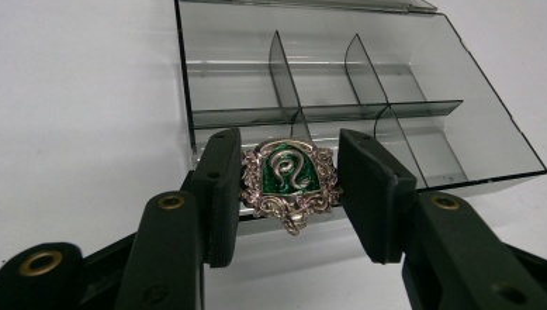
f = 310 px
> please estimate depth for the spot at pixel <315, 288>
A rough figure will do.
Estimated at 6 inches.
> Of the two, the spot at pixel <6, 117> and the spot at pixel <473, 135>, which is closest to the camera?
The spot at pixel <6, 117> is nearer.
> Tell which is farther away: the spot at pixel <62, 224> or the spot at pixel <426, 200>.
That would be the spot at pixel <62, 224>.
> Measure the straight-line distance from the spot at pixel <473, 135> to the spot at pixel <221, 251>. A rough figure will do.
Close to 7 inches.
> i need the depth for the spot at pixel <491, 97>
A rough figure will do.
About 7 inches from the camera.
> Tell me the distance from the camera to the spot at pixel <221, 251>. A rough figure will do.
The camera is 3 inches from the spot at pixel <221, 251>.
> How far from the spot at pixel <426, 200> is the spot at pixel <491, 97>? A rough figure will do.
approx 6 inches
